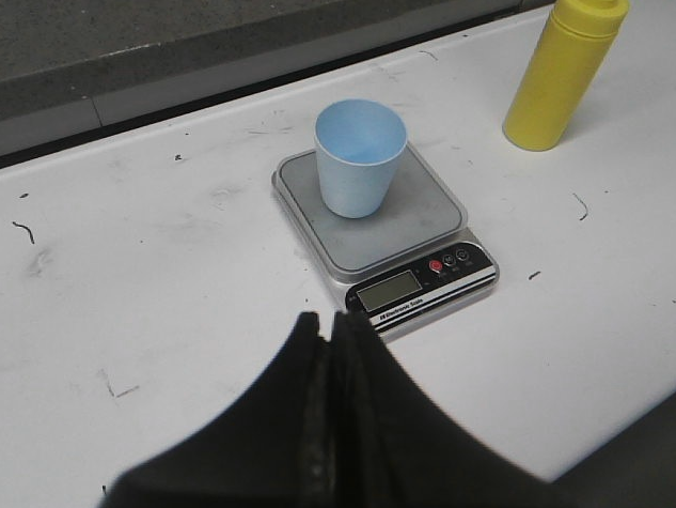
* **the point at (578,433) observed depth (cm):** 41
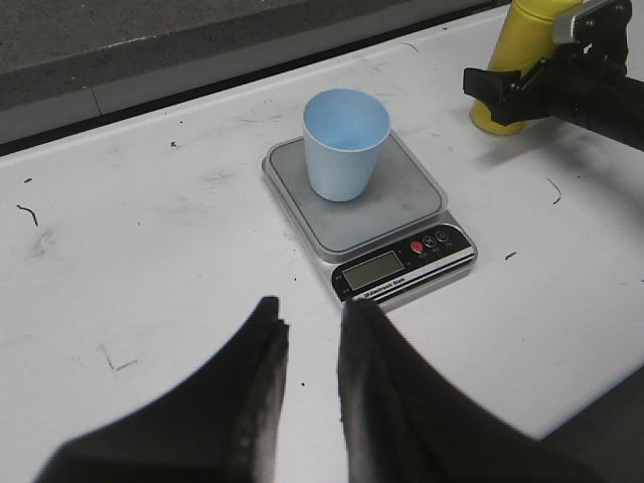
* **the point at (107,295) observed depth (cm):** 43
